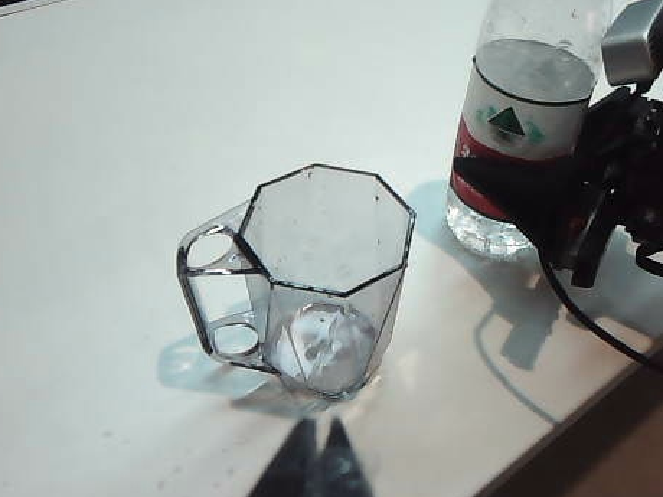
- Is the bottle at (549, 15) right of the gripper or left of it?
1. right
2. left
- 1
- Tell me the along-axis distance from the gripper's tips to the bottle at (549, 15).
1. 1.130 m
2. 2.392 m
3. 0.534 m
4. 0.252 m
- 4
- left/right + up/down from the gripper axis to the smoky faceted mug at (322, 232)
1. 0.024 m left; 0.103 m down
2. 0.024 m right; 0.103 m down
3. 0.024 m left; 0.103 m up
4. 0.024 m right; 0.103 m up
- 1
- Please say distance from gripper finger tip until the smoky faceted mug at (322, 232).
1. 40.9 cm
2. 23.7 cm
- 2
